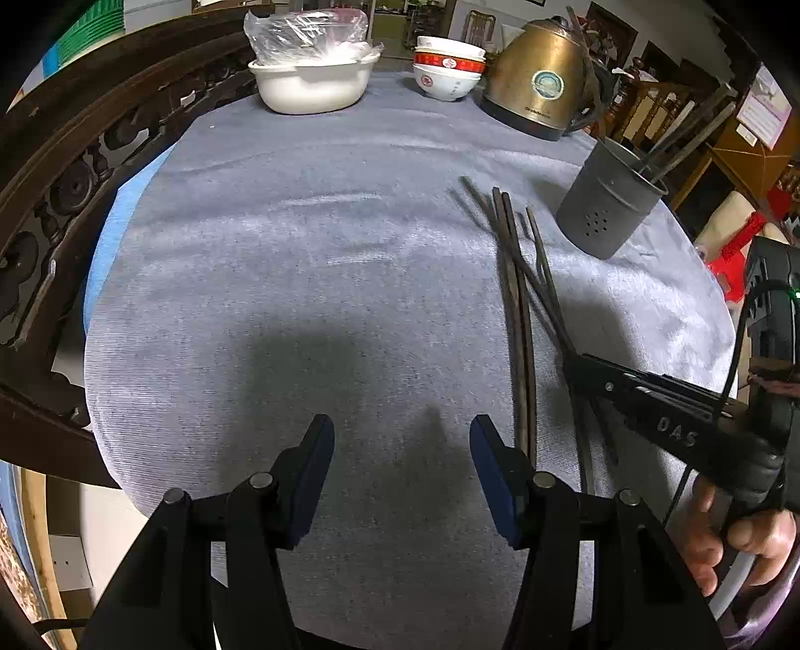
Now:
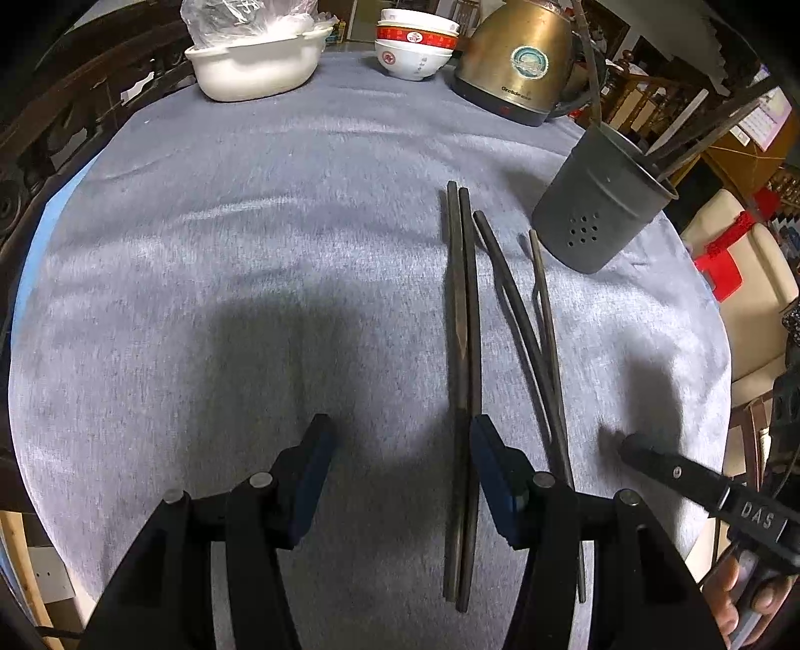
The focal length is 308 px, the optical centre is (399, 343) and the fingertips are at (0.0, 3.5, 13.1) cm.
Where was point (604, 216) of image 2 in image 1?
[611, 211]
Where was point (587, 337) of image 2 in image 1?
[604, 305]
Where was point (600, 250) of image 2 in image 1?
[610, 239]
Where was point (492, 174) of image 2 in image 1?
[523, 184]
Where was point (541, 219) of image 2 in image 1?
[564, 217]
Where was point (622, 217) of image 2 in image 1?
[625, 211]
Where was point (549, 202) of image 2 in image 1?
[569, 203]
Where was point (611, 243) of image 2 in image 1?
[618, 232]
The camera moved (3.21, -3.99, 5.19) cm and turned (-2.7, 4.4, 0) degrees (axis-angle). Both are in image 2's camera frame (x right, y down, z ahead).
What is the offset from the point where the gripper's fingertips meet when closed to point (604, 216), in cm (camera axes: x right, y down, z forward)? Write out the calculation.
Match in image 1: (611, 211)
Lens distortion: too large to triangulate
Depth by eye ≈ 15.6 cm
Right of the camera ≈ 13.4 cm
Down from the camera ≈ -8.4 cm
From the fingertips = (right, down, depth) − fingertips = (13.4, -8.4, 15.6) − (0.0, 3.5, 13.1) = (13.4, -11.9, 2.5) cm
Would the fingertips close on that exact spot? no
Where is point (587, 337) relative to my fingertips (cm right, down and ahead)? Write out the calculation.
Match in image 1: (604, 305)
Lens distortion: too large to triangulate
Depth by eye ≈ 17.9 cm
Right of the camera ≈ 12.6 cm
Down from the camera ≈ -0.4 cm
From the fingertips = (right, down, depth) − fingertips = (12.6, -0.4, 17.9) − (0.0, 3.5, 13.1) = (12.6, -3.9, 4.8) cm
Would the fingertips close on that exact spot? no
